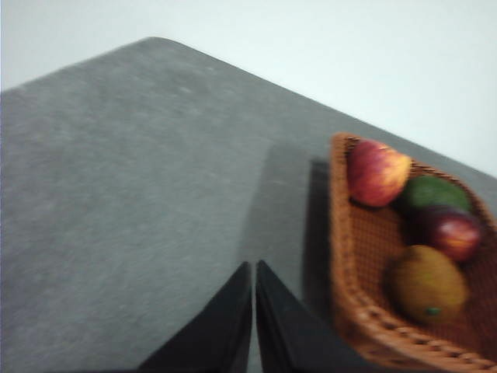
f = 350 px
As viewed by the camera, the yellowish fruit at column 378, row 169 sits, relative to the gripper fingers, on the right.
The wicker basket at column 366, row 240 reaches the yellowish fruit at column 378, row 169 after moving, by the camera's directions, 1.8 cm right, 7.4 cm up and 1.7 cm forward.
